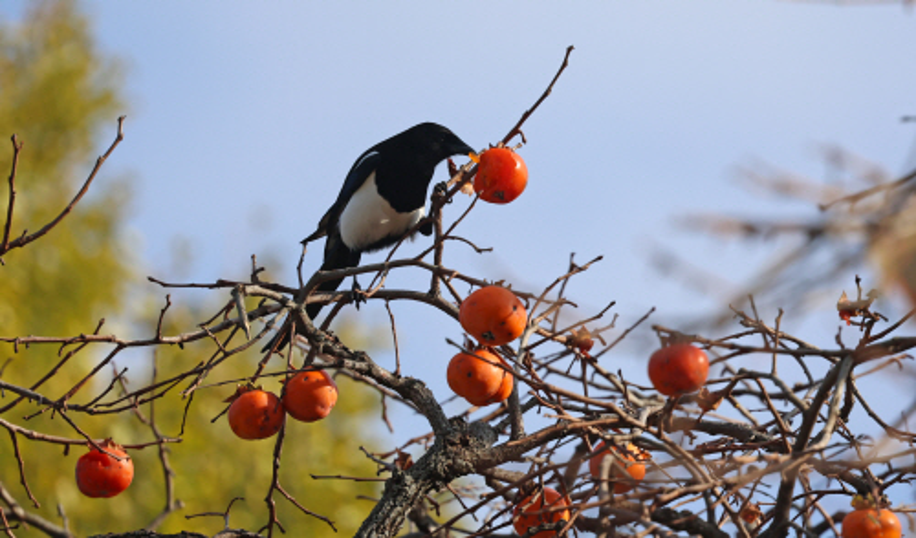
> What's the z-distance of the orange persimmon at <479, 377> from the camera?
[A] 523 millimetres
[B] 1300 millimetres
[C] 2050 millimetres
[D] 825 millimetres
[B] 1300 millimetres
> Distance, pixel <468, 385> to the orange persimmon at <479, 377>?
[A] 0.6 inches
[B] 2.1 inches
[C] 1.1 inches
[A] 0.6 inches
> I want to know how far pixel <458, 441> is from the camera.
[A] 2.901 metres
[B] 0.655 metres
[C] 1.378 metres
[C] 1.378 metres
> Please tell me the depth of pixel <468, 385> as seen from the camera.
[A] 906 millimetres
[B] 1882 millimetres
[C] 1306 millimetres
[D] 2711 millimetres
[C] 1306 millimetres
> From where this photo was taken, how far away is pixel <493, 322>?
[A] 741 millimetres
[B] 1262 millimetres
[B] 1262 millimetres
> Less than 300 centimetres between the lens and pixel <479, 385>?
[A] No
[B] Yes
[B] Yes
